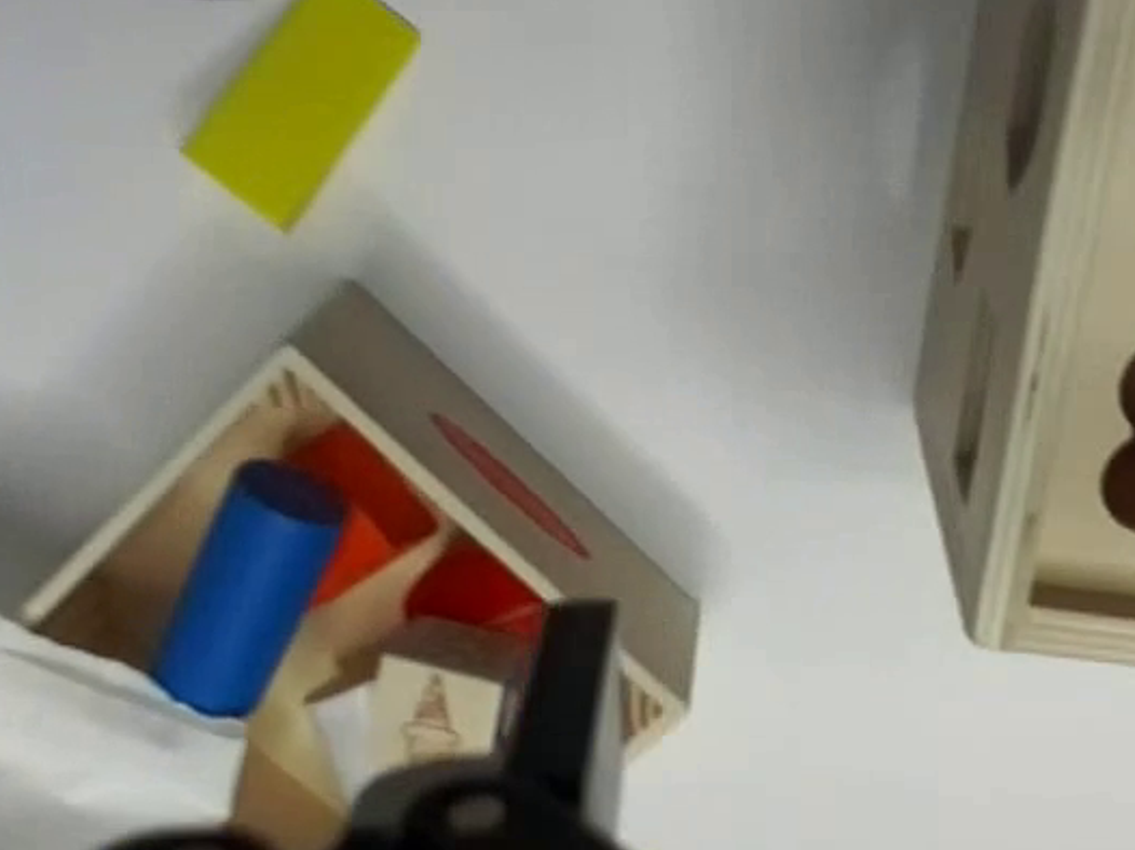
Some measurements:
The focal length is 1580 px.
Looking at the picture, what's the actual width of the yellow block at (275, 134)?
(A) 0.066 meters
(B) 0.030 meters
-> B
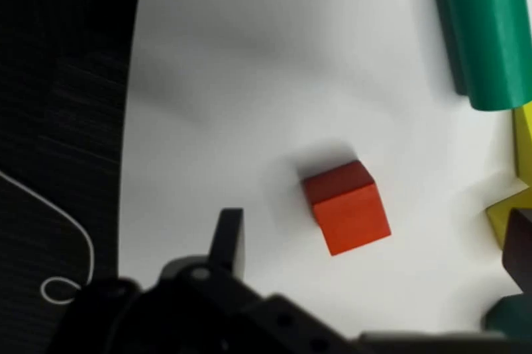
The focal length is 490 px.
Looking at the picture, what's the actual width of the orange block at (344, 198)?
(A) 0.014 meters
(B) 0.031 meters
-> B
